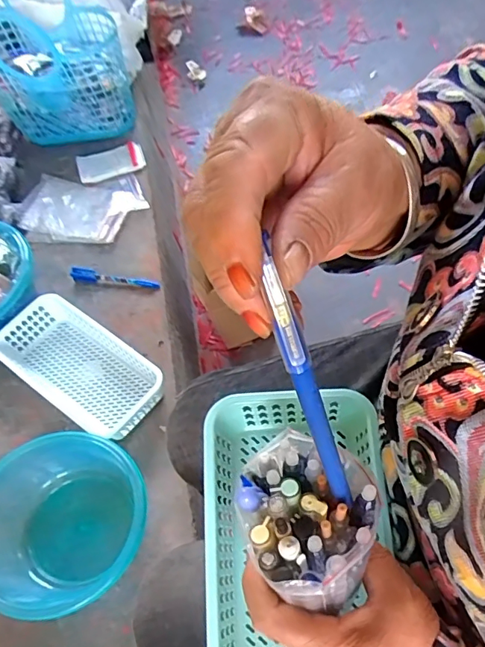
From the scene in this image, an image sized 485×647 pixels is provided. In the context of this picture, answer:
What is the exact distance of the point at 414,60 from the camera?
4.482 feet

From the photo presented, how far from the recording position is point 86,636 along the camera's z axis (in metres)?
0.57

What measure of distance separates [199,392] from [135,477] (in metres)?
0.25

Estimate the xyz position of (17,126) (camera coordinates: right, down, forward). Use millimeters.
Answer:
(-437, -369, 1162)

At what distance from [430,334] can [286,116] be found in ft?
0.35

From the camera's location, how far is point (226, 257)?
0.16 meters

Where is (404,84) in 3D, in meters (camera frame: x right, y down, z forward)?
(0.436, -0.599, 1.352)

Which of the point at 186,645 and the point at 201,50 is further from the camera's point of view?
the point at 201,50

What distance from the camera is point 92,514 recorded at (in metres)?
0.66

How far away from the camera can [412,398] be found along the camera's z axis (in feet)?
0.69

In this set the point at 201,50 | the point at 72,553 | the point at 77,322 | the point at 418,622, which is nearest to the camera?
the point at 418,622

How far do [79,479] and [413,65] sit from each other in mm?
1304

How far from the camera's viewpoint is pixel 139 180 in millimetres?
1030

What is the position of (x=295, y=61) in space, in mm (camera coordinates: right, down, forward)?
(167, -692, 1499)

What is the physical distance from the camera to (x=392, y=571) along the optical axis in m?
0.23

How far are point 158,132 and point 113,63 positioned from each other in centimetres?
20.5

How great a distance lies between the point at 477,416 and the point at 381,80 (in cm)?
135.6

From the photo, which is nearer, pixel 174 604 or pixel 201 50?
pixel 174 604

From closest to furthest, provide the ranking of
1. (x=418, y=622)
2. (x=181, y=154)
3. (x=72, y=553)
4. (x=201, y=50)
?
(x=418, y=622) → (x=72, y=553) → (x=181, y=154) → (x=201, y=50)

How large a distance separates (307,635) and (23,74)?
3.585ft

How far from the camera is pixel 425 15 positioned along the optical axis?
1449mm

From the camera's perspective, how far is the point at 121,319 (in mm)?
839

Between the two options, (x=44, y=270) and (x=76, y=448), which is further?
(x=44, y=270)
